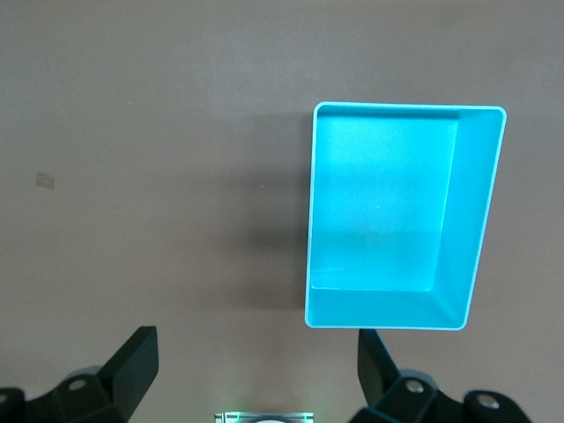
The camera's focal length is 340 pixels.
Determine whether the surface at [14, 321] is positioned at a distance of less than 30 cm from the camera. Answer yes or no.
no
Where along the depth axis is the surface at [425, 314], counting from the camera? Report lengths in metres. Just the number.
0.54
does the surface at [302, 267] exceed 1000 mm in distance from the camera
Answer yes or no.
no
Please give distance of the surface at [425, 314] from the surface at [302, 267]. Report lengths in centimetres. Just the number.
21
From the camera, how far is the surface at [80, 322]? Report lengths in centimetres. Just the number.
62
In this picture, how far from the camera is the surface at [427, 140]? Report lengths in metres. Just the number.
0.53
